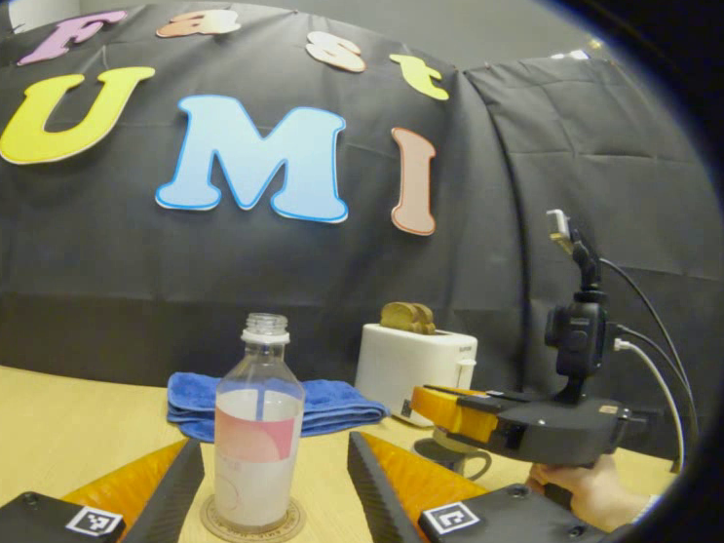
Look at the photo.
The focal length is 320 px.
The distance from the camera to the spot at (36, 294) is 321 mm.
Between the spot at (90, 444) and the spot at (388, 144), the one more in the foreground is the spot at (90, 444).
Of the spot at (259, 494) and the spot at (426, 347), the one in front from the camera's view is the spot at (259, 494).
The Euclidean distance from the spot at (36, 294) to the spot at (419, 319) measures 705 mm.
